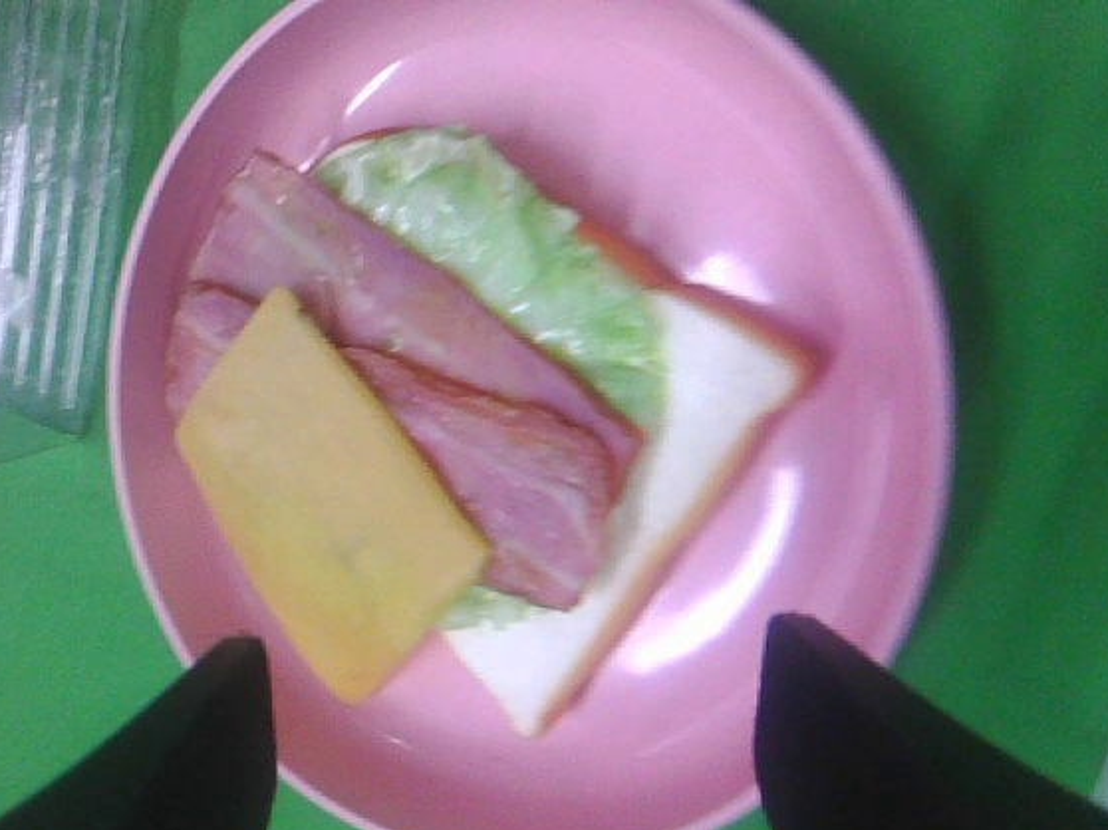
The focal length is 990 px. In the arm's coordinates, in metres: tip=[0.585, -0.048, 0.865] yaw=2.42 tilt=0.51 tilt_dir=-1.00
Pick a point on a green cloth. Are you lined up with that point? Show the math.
Green cloth: at (14, 644)
Going straight down, the gripper lands at: (719, 489)
Error right in the picture ≈ -0.248 m
Error up in the picture ≈ -0.093 m
Picture right, in the arm's axes = (cos(yaw), sin(yaw)) = (cos(2.42), sin(2.42)) = (-0.751, 0.661)
Picture up, in the arm's axes = (-sin(yaw), cos(yaw)) = (-0.661, -0.751)
Move = error right × picture right + error up × picture up = -0.248 × (-0.751, 0.661) + (-0.093) × (-0.661, -0.751) = (0.248, -0.094) m
Target = tip + move = (0.585, -0.048) + (0.248, -0.094) = (0.833, -0.142) m
Distance to move = √(0.248² + (-0.094)²) = 0.265 m
Lined up (within 0.02 m)? 0.265 ≥ 0.02, so no
